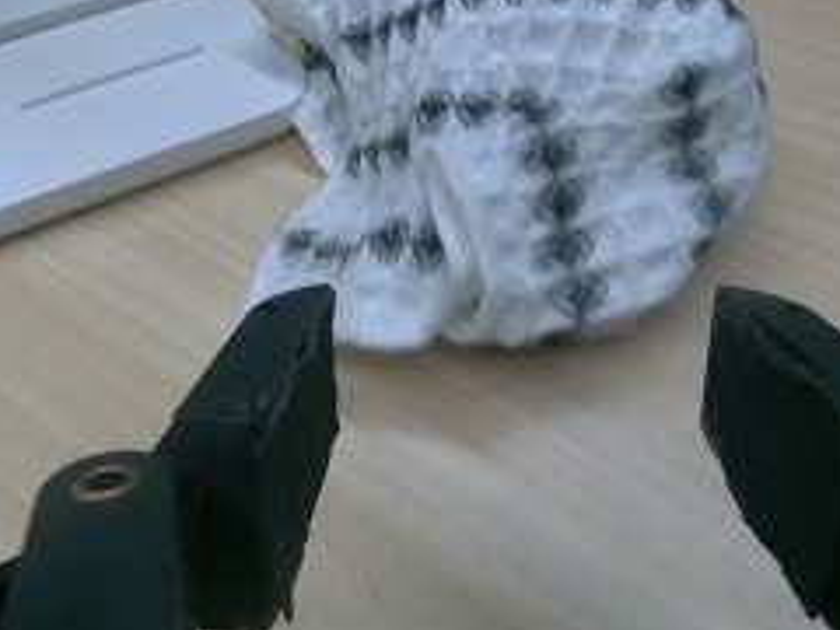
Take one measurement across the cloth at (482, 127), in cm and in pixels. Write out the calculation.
True span ≈ 13.0 cm
Edge pixels: (295, 117), (767, 143)
Span in the image = sqrt((767 - 295)^2 + (143 - 117)^2) = 473 px
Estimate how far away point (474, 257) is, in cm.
15.2
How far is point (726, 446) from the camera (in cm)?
9.2
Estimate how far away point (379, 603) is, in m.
0.138
